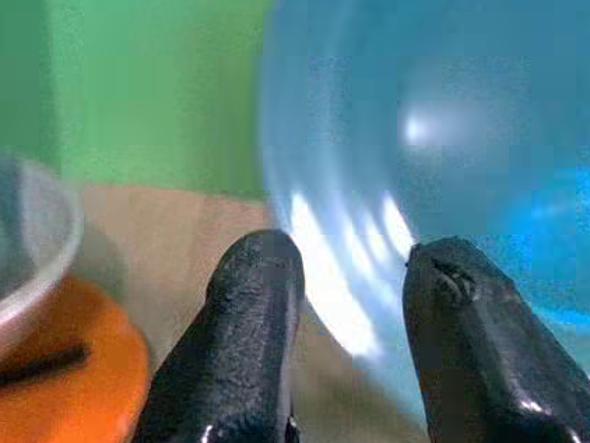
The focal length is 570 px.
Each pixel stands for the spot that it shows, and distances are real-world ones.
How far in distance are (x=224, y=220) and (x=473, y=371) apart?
367 mm

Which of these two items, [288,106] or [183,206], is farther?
[183,206]

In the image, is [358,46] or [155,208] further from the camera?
[155,208]

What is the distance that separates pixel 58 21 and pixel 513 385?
1.277ft

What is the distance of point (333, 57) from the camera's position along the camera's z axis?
0.663 ft

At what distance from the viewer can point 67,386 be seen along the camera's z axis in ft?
0.873

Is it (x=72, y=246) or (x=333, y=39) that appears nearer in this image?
(x=333, y=39)

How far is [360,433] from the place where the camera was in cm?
27.2

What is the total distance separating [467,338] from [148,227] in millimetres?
359

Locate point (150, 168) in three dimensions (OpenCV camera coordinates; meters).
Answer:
(-0.108, -0.040, 0.430)

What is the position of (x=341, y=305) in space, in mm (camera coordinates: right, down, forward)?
(16, 28, 193)

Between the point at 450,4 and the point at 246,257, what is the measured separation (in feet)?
0.499

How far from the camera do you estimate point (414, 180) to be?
206 millimetres

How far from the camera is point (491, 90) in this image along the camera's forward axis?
19.4 cm

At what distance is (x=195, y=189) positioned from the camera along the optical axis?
1.441 feet

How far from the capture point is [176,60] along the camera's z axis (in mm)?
388

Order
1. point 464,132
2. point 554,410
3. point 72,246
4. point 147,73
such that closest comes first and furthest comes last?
point 554,410 → point 464,132 → point 72,246 → point 147,73

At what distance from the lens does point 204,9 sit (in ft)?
1.216

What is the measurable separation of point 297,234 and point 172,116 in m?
0.244

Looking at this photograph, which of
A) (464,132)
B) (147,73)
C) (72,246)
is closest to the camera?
(464,132)

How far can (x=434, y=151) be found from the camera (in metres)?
0.205

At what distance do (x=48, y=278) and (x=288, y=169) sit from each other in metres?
0.122

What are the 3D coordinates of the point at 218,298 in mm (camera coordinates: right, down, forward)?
(-10, 10, 75)
